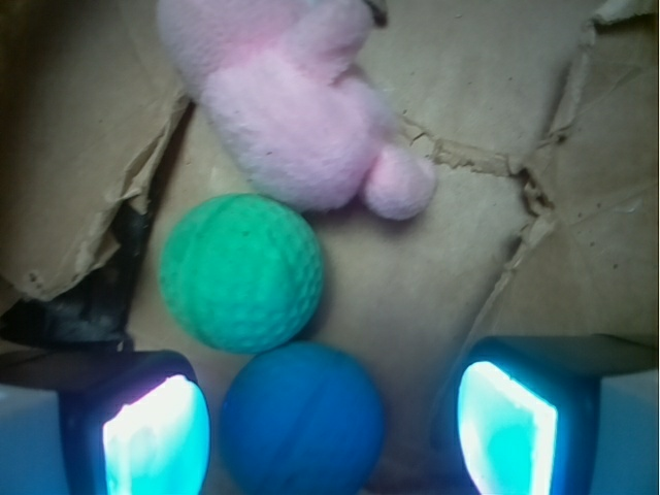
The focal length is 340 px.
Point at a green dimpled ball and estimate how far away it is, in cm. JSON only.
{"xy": [241, 263], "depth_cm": 7.8}
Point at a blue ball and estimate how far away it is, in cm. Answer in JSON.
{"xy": [303, 418], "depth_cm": 7.5}
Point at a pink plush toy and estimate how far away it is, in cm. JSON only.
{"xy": [271, 72], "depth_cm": 6.7}
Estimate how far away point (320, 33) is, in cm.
6.3
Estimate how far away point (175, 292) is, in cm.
8.2
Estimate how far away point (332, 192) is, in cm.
7.6
